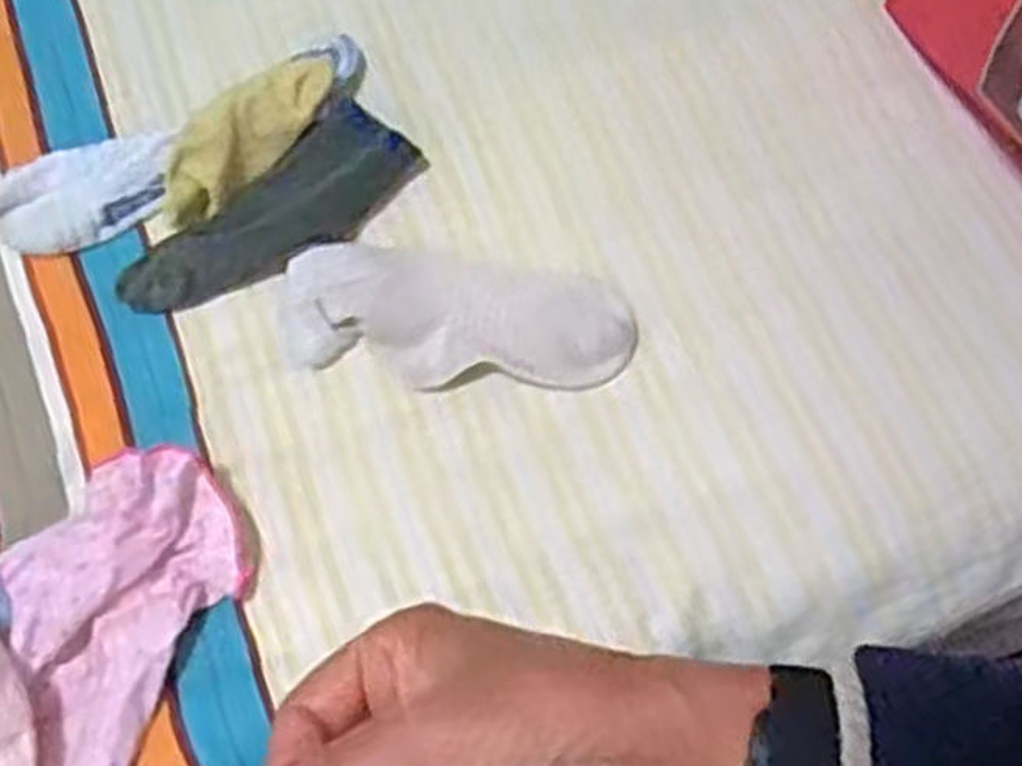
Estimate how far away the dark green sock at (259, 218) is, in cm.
61.9
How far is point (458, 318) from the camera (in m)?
0.600
